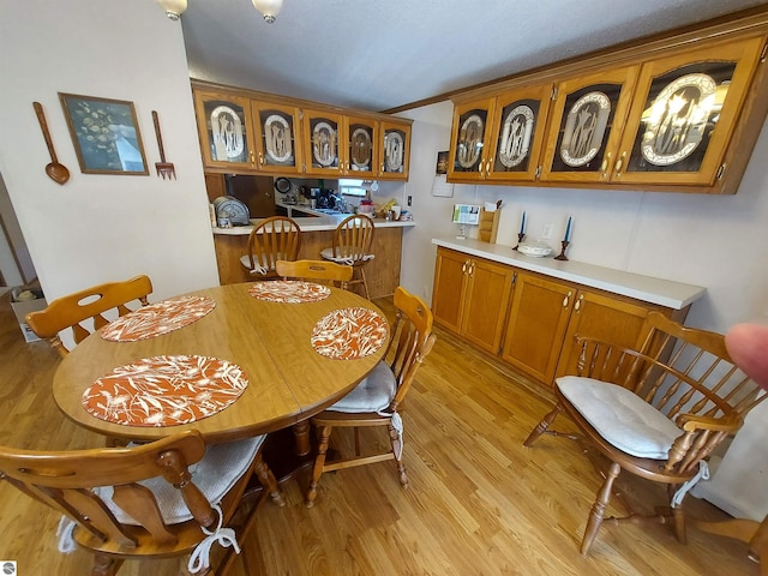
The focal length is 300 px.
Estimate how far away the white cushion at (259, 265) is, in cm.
243.0
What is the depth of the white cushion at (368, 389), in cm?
125.7
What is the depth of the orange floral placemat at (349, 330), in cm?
122.5
